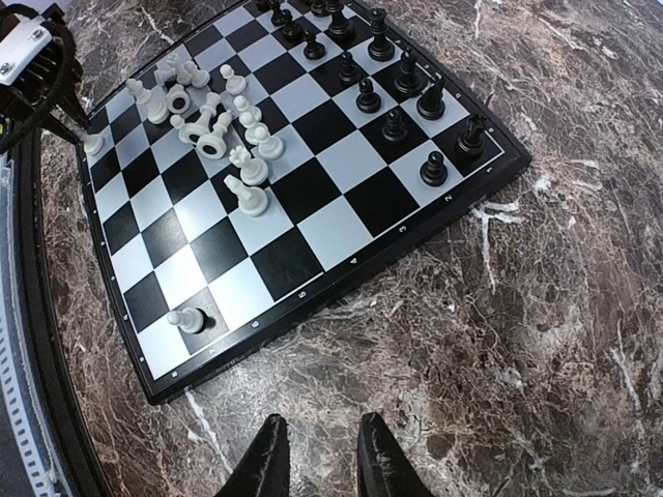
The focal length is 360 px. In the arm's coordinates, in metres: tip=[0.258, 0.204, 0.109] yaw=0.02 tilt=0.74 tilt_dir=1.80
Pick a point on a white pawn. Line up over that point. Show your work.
White pawn: at (235, 83)
Spot straight below the gripper: (358, 389)
Error right in the picture ≈ -0.077 m
Error up in the picture ≈ 0.202 m
Picture right, in the arm's axes = (cos(yaw), sin(yaw)) = (cos(0.02), sin(0.02)) = (1.000, 0.020)
Picture up, in the arm's axes = (-sin(yaw), cos(yaw)) = (-0.020, 1.000)
Move = error right * picture right + error up * picture up = -0.077 * (1.000, 0.020) + 0.202 * (-0.020, 1.000) = (-0.081, 0.200) m
Target = tip + move = (0.258, 0.204) + (-0.081, 0.200) = (0.177, 0.404) m
Distance to move = sqrt((-0.081)^2 + 0.200^2) = 0.216 m
Already lined up (within 0.02 m)? 0.216 >= 0.02, so no
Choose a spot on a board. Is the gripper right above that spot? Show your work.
Board: at (350, 201)
Spot straight below the gripper: (358, 389)
Error right in the picture ≈ 0.000 m
Error up in the picture ≈ 0.104 m
Picture right, in the arm's axes = (cos(yaw), sin(yaw)) = (cos(0.02), sin(0.02)) = (1.000, 0.020)
Picture up, in the arm's axes = (-sin(yaw), cos(yaw)) = (-0.020, 1.000)
Move = error right * picture right + error up * picture up = 0.000 * (1.000, 0.020) + 0.104 * (-0.020, 1.000) = (-0.002, 0.104) m
Target = tip + move = (0.258, 0.204) + (-0.002, 0.104) = (0.256, 0.308) m
Distance to move = sqrt((-0.002)^2 + 0.104^2) = 0.104 m
Lined up (within 0.02 m)? 0.104 >= 0.02, so no
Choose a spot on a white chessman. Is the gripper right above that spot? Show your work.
White chessman: at (254, 171)
Spot straight below the gripper: (358, 389)
Error right in the picture ≈ -0.056 m
Error up in the picture ≈ 0.125 m
Picture right, in the arm's axes = (cos(yaw), sin(yaw)) = (cos(0.02), sin(0.02)) = (1.000, 0.020)
Picture up, in the arm's axes = (-sin(yaw), cos(yaw)) = (-0.020, 1.000)
Move = error right * picture right + error up * picture up = -0.056 * (1.000, 0.020) + 0.125 * (-0.020, 1.000) = (-0.059, 0.124) m
Target = tip + move = (0.258, 0.204) + (-0.059, 0.124) = (0.199, 0.328) m
Distance to move = sqrt((-0.059)^2 + 0.124^2) = 0.137 m
Lined up (within 0.02 m)? 0.137 >= 0.02, so no
